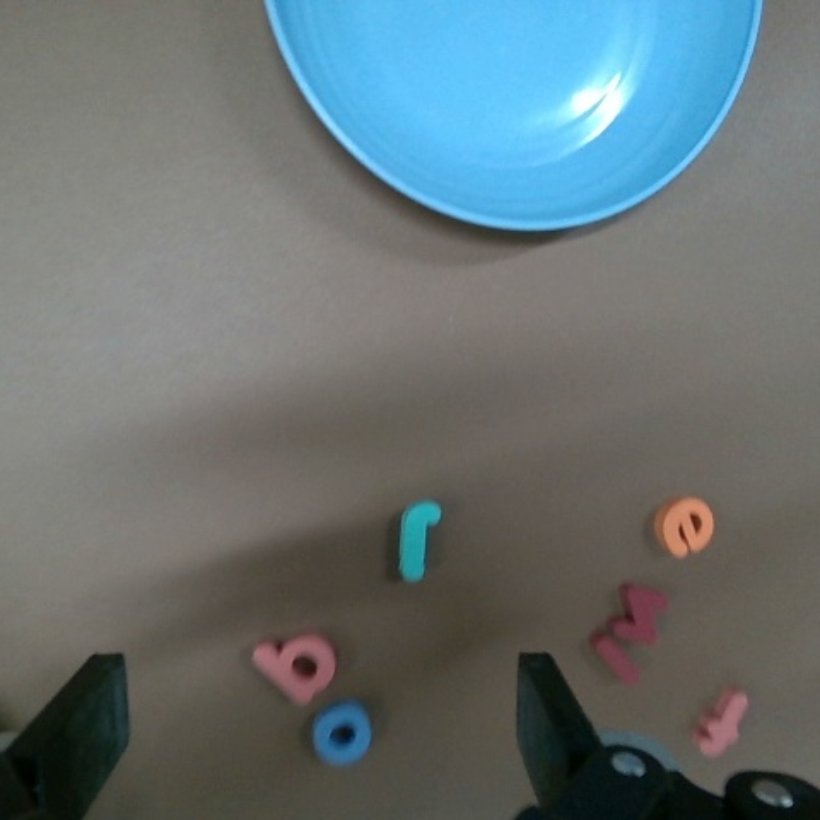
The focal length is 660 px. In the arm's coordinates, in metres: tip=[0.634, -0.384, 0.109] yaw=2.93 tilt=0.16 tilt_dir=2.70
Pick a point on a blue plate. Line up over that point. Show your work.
Blue plate: at (521, 115)
Where the gripper would land: (296, 530)
Error right in the image ≈ 0.103 m
Error up in the image ≈ 0.173 m
Image right, in the arm's axes = (cos(yaw), sin(yaw)) = (cos(2.93), sin(2.93)) = (-0.978, 0.210)
Image up, in the arm's axes = (-sin(yaw), cos(yaw)) = (-0.210, -0.978)
Move = error right × image right + error up × image up = 0.103 × (-0.978, 0.210) + 0.173 × (-0.210, -0.978) = (-0.137, -0.148) m
New position = tip + move = (0.634, -0.384) + (-0.137, -0.148) = (0.497, -0.532) m
Distance to move = √((-0.137)² + (-0.148)²) = 0.202 m
Lined up before moving (within 0.02 m)? 0.202 ≥ 0.02, so no
